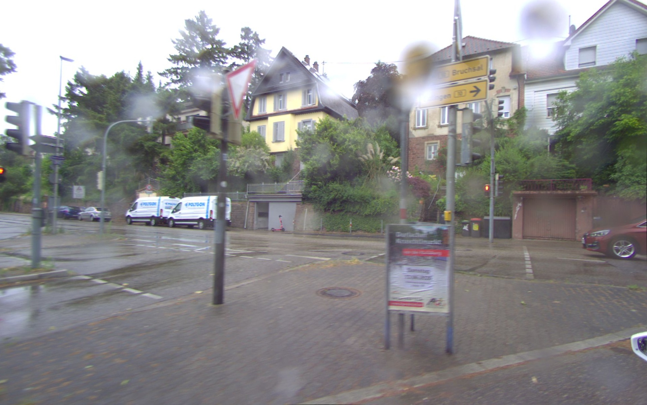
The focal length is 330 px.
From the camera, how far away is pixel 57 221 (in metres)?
18.1

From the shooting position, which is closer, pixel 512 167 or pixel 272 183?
pixel 512 167

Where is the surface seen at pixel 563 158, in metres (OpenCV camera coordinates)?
(15.43, -2.89, 21.57)

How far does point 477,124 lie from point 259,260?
236 inches

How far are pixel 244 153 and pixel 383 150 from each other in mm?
12238

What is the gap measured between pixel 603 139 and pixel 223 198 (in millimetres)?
25479

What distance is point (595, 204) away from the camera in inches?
750

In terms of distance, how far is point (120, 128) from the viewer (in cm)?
3813

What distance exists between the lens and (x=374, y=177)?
81.5 ft

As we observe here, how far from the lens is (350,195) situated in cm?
2298

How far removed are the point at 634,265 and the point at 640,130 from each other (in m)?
12.4

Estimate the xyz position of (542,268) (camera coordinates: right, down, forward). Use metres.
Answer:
(5.03, 1.42, 7.72)

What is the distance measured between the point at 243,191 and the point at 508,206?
2092 centimetres

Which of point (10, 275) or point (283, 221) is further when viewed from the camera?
point (283, 221)

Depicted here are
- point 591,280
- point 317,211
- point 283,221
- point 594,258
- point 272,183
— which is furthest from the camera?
point 272,183

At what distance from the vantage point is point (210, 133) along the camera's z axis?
4758 millimetres

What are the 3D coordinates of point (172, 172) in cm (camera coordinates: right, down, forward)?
(-1627, -327, 3515)

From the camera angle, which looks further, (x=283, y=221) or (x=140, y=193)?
(x=140, y=193)

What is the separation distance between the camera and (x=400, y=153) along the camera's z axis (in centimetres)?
3656

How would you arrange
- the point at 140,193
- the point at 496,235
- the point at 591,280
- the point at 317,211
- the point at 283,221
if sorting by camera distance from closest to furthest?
the point at 591,280
the point at 496,235
the point at 317,211
the point at 283,221
the point at 140,193

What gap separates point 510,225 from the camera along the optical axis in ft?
59.5

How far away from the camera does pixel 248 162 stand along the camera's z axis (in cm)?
2858

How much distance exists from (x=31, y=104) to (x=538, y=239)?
66.2 feet
